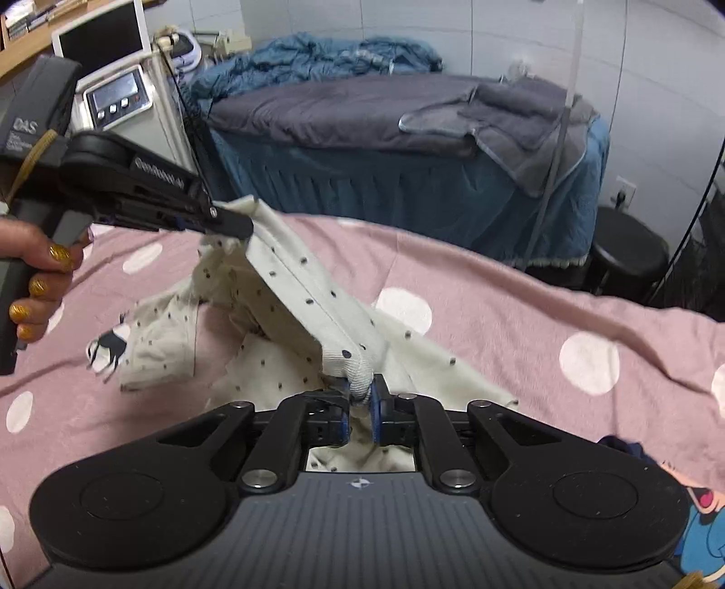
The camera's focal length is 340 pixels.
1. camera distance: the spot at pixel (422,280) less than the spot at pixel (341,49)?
yes
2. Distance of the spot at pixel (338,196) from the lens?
around 39.3 inches
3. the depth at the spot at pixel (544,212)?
around 25.6 inches
